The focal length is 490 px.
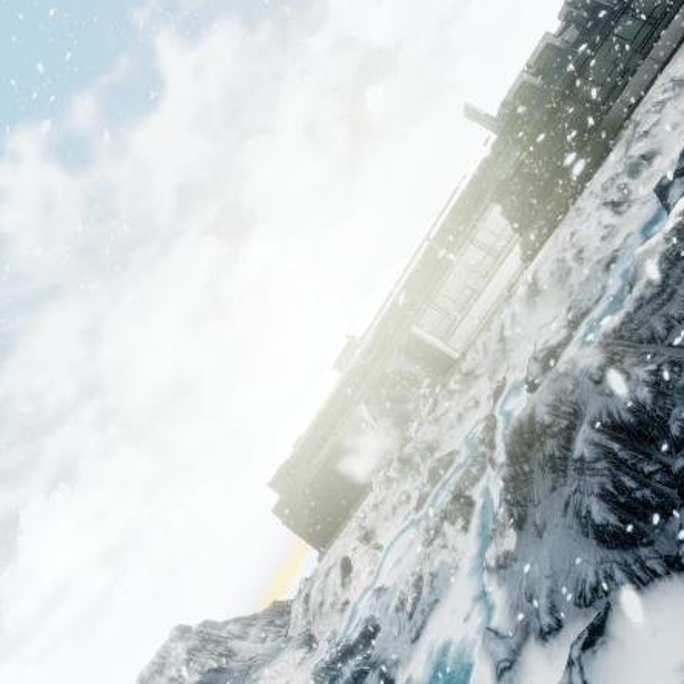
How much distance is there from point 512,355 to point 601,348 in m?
10.6

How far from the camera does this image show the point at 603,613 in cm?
743

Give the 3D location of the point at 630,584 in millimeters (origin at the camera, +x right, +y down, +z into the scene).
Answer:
(3762, 3153, 7172)

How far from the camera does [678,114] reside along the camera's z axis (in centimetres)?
1701

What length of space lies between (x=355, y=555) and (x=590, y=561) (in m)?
15.8

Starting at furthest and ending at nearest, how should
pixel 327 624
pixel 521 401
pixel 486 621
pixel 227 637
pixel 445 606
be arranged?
pixel 227 637, pixel 327 624, pixel 521 401, pixel 445 606, pixel 486 621

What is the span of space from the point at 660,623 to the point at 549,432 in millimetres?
3252

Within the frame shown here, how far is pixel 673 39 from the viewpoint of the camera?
20094 millimetres

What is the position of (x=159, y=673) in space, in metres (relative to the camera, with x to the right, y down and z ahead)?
(-9.25, 16.52, 25.30)

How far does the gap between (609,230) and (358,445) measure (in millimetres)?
16096

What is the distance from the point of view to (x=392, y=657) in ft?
43.7

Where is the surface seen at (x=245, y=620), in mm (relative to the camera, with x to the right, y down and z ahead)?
(-5213, 14590, 26943)

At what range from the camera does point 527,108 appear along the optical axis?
72.3 ft

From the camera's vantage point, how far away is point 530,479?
10043 millimetres

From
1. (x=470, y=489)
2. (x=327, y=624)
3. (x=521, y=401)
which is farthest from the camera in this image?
(x=327, y=624)

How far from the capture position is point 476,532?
537 inches

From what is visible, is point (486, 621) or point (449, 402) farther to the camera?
point (449, 402)

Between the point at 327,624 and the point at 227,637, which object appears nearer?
the point at 327,624

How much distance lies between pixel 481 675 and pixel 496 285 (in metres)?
17.4

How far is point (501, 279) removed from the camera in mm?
23717

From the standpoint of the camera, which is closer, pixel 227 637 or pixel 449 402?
pixel 449 402

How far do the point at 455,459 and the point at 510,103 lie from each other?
16768mm

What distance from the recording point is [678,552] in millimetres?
6729
